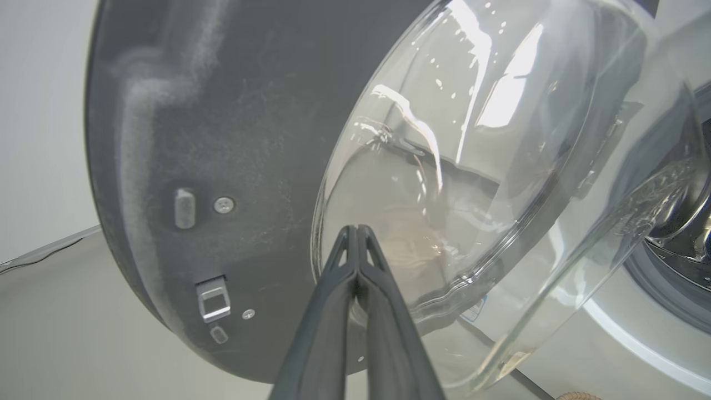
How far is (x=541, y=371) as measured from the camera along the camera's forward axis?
19.60 inches

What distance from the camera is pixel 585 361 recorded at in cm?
43.3

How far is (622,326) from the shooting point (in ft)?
1.29

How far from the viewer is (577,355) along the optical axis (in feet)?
1.44

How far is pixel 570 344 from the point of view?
1.454 feet

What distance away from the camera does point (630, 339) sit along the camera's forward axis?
0.38m

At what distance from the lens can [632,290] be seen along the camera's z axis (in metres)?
0.37

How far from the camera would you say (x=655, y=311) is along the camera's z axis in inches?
14.11

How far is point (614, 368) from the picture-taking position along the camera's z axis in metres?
0.40

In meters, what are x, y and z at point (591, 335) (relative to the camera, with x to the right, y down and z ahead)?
(0.372, 0.224, 0.414)
